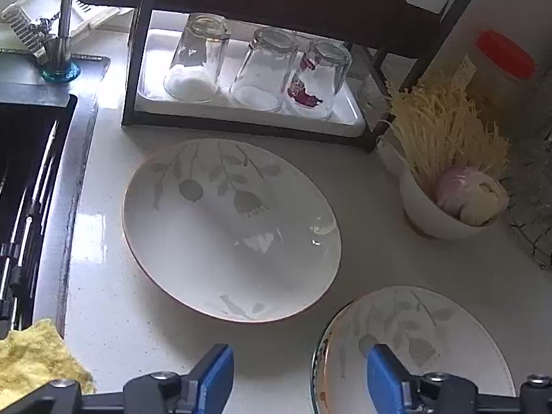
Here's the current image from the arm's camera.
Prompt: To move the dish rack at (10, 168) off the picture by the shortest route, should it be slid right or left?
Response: Left

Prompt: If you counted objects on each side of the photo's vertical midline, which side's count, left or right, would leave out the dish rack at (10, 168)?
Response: Right

